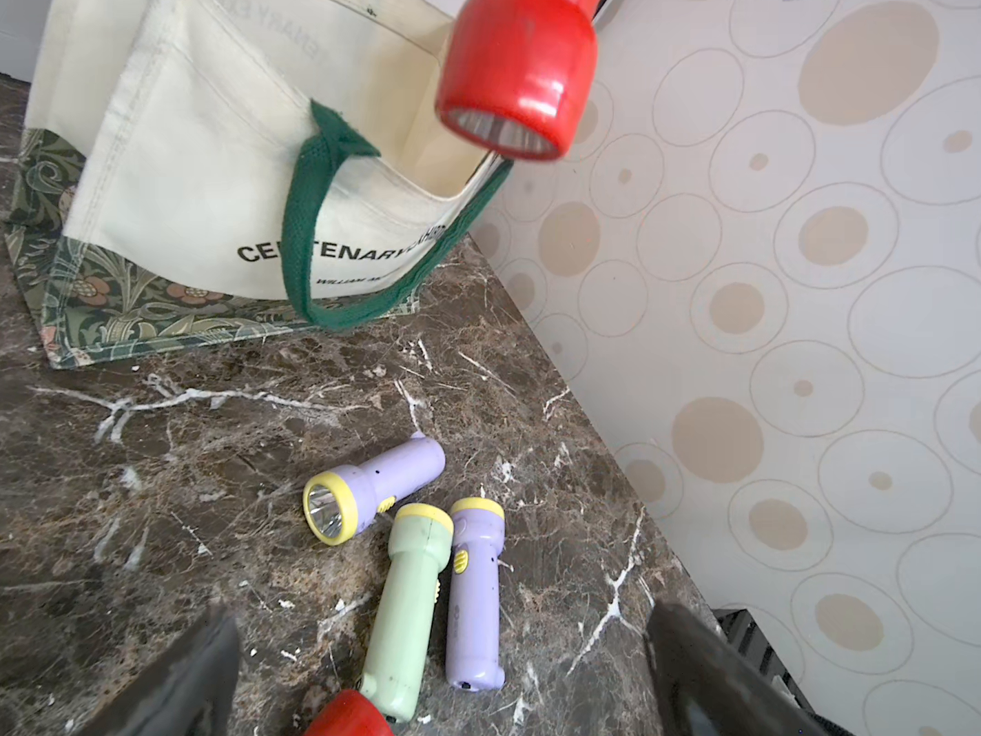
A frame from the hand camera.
A scan reads the image's pixels row by row starting from the top. Which does it reach first, the green handle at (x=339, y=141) or the pale green flashlight?
the green handle

For the shortest reach from an image edge to the green handle, should the arm enter from the right or left edge?
left

Where should a highlight box go to cover the green handle, left or right?
left

If pixels are streamed from the bottom row upward, does the green handle arrive after the pale green flashlight?
yes

To bring the camera into contact with one of the green handle or the pale green flashlight, which needs less travel?
the green handle

